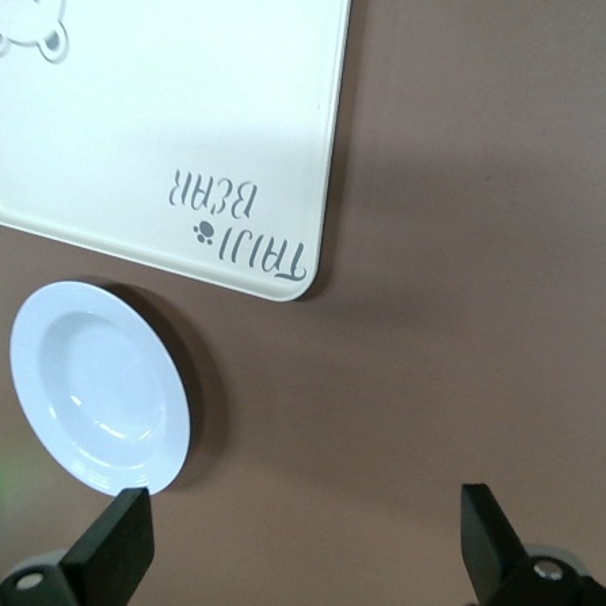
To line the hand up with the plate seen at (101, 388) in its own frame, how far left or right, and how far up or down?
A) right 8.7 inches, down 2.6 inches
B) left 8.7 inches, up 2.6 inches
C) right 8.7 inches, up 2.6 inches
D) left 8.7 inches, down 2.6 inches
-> D
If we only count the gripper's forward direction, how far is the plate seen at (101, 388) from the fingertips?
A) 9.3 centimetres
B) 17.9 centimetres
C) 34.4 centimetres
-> C
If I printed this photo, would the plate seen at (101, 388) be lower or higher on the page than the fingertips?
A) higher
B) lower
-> A
